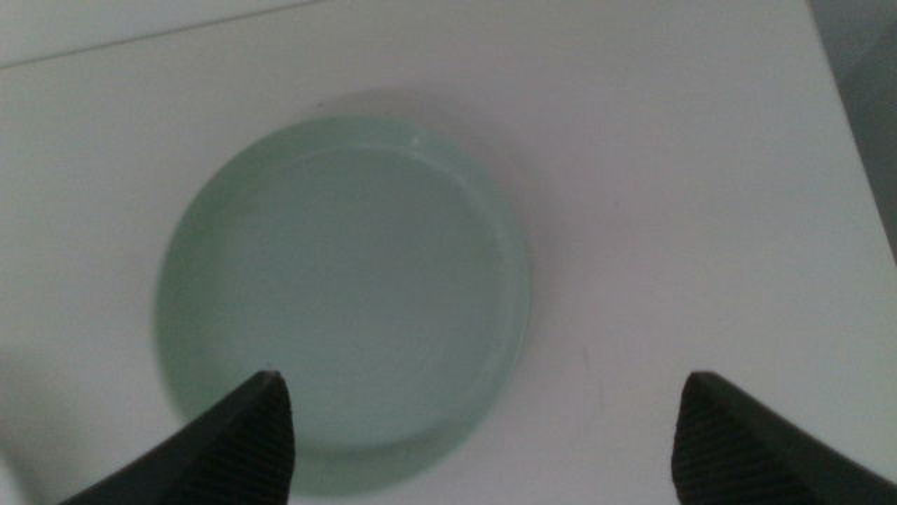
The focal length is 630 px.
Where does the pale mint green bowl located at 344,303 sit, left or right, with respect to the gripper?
Left
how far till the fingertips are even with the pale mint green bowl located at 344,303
Approx. 188 mm
